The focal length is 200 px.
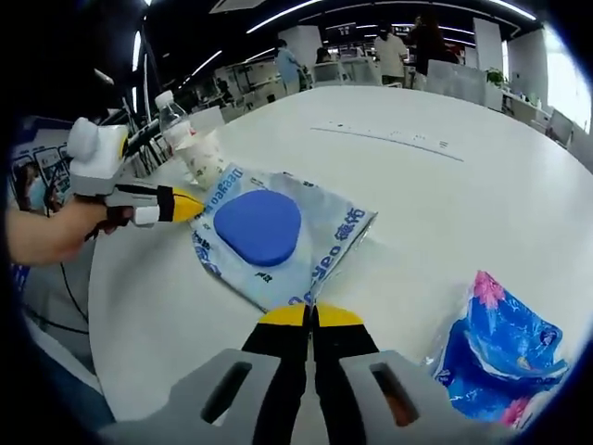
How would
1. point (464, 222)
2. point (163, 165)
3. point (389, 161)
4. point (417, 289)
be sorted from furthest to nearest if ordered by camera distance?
1. point (163, 165)
2. point (389, 161)
3. point (464, 222)
4. point (417, 289)

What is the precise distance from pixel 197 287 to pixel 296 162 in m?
0.208

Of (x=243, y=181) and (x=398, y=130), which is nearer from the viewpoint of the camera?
(x=243, y=181)

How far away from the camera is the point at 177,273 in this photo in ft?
0.555

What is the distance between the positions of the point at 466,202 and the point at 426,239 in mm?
79

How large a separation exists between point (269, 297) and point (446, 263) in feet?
0.449

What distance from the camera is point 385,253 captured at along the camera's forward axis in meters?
0.142

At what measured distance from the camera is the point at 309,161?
27.0 cm

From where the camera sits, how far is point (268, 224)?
0.569 ft

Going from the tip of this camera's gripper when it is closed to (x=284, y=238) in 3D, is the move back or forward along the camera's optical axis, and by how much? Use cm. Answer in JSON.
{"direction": "forward", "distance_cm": 3.1}

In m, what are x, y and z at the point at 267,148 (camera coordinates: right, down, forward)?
(-0.072, -0.124, 0.340)

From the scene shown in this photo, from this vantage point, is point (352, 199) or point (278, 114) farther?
point (278, 114)

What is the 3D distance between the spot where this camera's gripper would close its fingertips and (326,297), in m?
0.003

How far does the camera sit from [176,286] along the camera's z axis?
6.13 inches

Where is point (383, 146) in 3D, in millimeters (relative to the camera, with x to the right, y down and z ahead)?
(116, -106, 266)

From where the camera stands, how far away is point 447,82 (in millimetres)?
819

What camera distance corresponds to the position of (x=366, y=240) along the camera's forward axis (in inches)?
6.11

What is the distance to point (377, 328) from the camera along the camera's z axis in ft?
0.339

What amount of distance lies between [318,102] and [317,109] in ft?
0.369

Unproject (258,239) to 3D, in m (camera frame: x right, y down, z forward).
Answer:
(-0.041, 0.020, 0.164)

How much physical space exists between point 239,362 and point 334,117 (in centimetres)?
45.9

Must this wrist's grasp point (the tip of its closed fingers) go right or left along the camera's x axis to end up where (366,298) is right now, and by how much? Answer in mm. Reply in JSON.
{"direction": "right", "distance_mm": 30}

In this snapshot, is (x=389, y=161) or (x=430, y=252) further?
(x=389, y=161)

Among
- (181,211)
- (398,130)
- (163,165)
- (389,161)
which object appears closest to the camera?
(181,211)

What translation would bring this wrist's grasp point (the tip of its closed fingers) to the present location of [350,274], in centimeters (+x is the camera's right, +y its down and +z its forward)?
(2.1, -1.2, 0.9)

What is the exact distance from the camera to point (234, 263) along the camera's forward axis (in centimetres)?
15.4

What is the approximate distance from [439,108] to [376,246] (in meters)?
0.524
